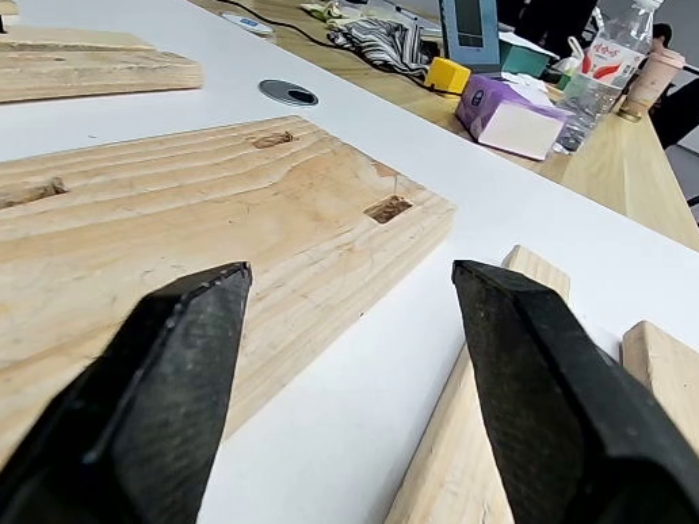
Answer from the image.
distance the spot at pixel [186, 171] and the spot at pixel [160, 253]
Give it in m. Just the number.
0.067
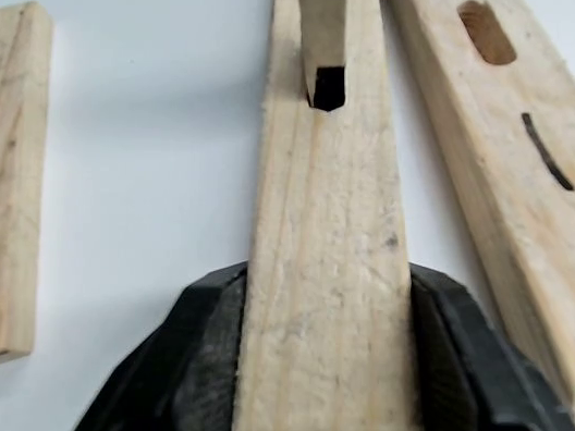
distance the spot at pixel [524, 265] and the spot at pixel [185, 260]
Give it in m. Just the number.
0.092
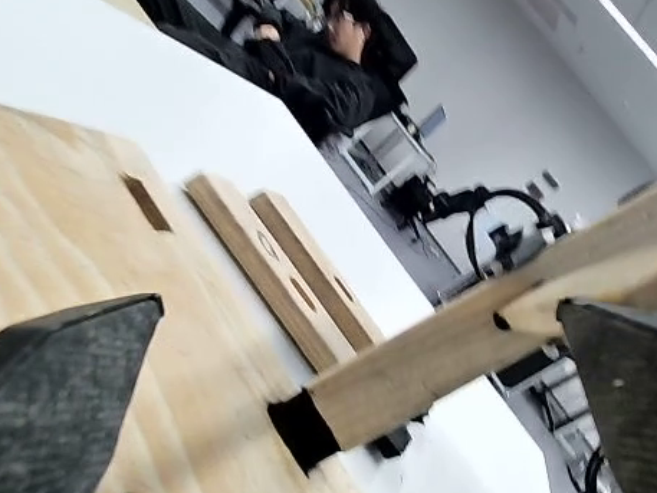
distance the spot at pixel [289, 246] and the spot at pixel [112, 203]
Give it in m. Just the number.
0.173
